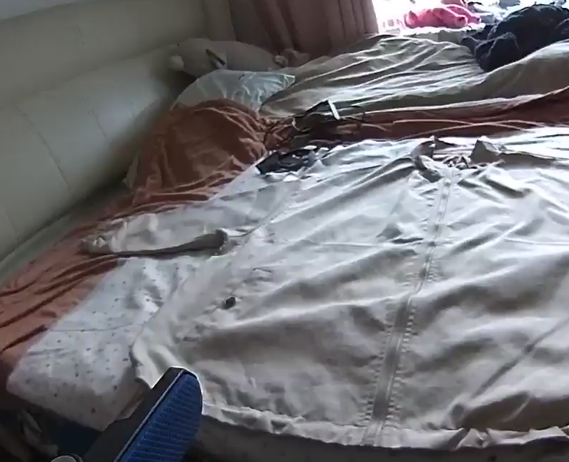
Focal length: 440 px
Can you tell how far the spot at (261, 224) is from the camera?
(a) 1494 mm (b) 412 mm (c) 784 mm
(c) 784 mm

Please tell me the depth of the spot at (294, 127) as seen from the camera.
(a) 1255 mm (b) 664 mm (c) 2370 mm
(a) 1255 mm

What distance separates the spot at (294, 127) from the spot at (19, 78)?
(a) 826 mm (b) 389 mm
(a) 826 mm

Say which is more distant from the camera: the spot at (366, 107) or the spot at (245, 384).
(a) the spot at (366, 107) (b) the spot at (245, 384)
(a) the spot at (366, 107)

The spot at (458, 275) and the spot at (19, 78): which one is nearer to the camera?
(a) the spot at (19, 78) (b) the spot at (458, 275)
(b) the spot at (458, 275)

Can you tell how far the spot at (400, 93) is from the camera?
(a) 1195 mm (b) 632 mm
(a) 1195 mm

